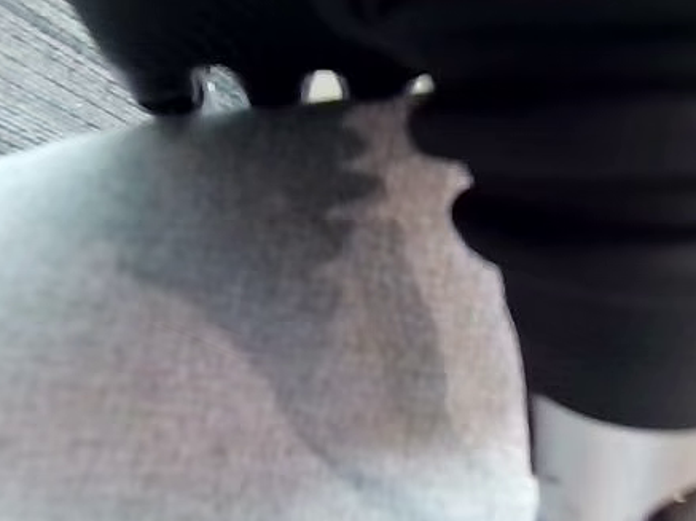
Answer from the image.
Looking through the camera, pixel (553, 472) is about 0.073 m away.
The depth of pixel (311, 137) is 0.122 m.
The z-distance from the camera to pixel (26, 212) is 0.107 m.
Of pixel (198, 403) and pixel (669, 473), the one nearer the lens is pixel (669, 473).
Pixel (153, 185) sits 0.115 m from the camera.
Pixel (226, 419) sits 0.095 m from the camera.
